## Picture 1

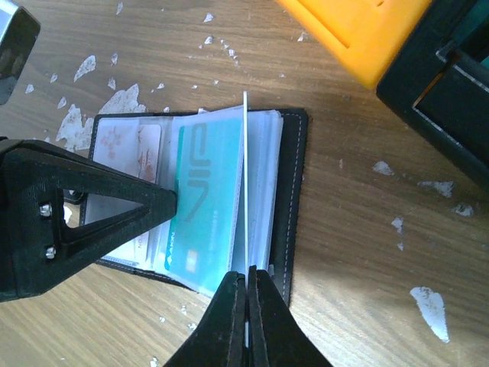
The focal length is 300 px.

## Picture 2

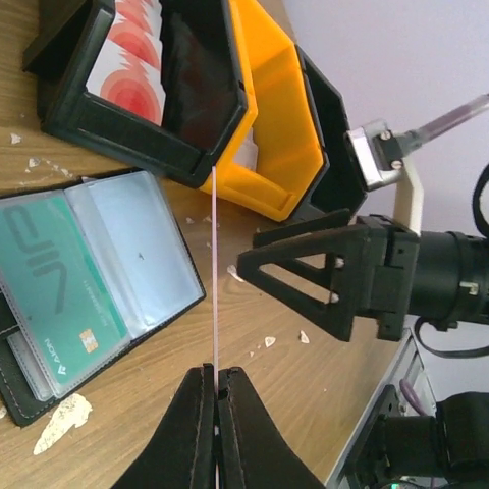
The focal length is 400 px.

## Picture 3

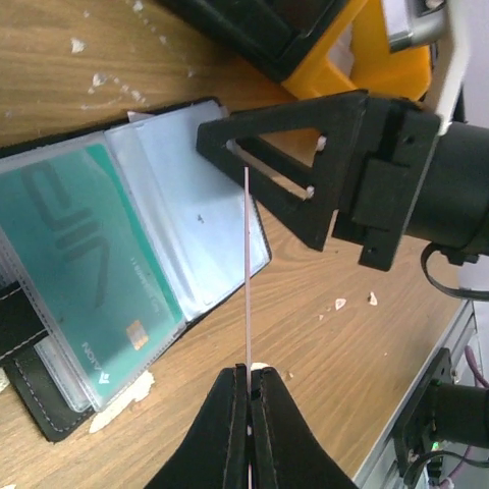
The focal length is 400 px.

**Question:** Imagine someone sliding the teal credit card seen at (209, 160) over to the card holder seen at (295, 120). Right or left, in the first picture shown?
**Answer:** right

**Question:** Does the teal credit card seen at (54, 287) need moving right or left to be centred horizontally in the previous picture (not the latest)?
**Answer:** right

